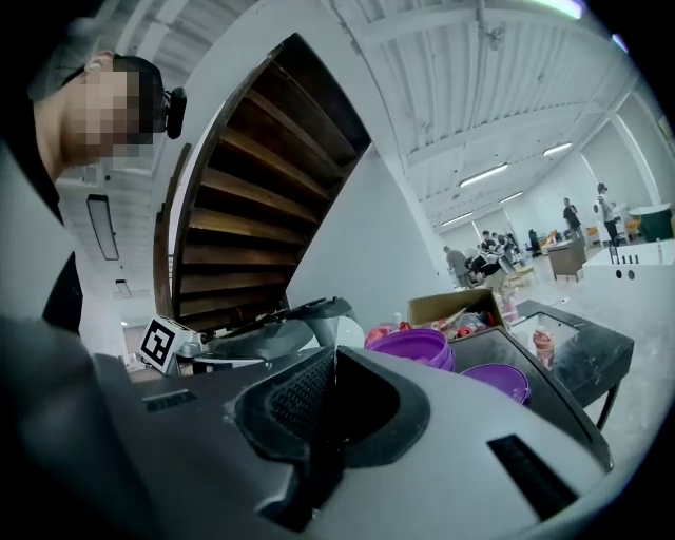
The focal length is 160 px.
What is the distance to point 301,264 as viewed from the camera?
6.217ft

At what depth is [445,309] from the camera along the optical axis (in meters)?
0.891

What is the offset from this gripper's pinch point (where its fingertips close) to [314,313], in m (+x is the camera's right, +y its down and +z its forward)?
(-0.144, 0.283, 1.052)

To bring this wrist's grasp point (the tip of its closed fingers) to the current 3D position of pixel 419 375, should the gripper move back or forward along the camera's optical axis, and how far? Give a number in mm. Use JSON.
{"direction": "back", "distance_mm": 46}

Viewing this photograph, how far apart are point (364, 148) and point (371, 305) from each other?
161.6 centimetres

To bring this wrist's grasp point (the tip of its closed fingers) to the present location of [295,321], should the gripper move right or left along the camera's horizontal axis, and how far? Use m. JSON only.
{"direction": "left", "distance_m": 0.181}

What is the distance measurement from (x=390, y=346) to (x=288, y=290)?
1.881 m

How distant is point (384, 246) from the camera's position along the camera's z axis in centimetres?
146.6

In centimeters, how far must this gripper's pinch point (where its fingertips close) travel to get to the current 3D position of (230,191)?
115.0

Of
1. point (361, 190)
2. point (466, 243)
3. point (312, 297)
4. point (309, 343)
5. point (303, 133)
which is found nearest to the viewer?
point (309, 343)

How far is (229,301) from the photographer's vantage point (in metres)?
1.465

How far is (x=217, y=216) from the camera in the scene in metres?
0.953

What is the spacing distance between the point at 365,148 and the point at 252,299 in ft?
6.801

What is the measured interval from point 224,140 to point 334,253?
1.338 m

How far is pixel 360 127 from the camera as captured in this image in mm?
1244

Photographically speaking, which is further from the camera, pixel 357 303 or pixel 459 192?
pixel 459 192

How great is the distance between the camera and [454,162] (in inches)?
79.83

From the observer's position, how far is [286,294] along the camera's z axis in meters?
2.073

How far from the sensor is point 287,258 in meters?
1.769

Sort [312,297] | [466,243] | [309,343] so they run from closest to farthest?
[309,343] < [312,297] < [466,243]

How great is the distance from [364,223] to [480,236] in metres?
4.459

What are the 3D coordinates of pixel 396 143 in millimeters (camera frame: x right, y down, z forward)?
(635, -1302, 1347)

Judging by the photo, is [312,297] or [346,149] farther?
[312,297]

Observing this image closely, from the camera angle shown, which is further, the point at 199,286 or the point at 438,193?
the point at 438,193

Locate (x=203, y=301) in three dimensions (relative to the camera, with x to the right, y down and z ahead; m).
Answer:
(-1.236, 0.303, 1.225)

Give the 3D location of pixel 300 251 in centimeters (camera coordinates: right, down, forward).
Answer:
(-41.4, -20.4, 184.7)

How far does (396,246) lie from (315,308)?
2.994 ft
